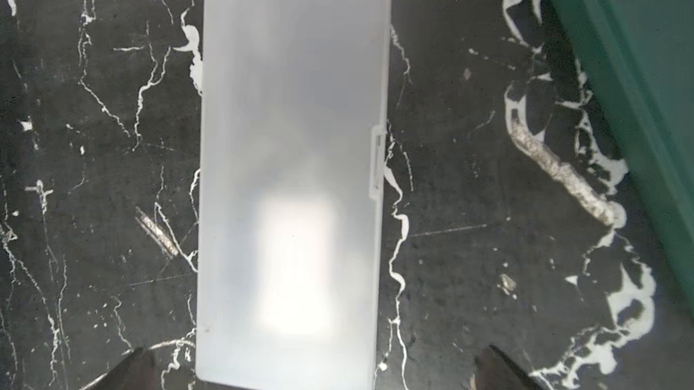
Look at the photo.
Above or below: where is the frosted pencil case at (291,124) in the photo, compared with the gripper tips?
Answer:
above
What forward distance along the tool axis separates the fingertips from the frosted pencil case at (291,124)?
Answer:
0.08 m
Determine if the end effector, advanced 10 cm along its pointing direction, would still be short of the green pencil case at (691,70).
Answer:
nope
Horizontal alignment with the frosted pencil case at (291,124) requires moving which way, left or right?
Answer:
left
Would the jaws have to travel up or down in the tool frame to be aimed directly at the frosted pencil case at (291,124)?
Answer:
up
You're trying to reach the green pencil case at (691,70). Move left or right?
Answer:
right
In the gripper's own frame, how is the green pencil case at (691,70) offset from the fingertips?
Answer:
0.12 m right, 0.06 m up and 0.05 m forward
